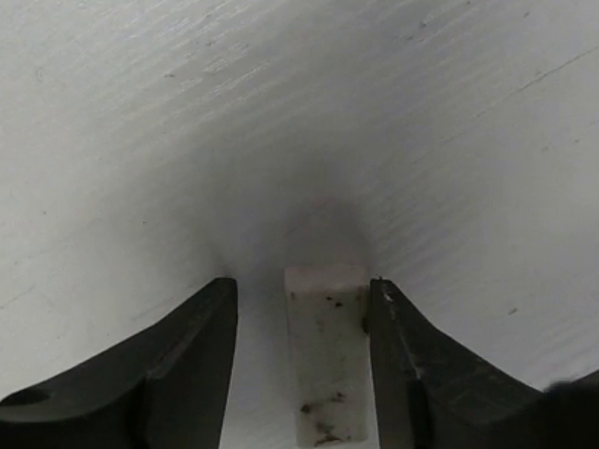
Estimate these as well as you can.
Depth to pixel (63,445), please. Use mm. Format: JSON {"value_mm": 53}
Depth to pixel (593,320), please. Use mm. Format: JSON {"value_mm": 162}
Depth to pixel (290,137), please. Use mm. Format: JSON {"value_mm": 134}
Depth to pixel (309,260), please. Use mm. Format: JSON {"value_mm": 149}
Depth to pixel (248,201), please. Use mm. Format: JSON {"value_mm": 140}
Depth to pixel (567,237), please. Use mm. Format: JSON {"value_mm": 150}
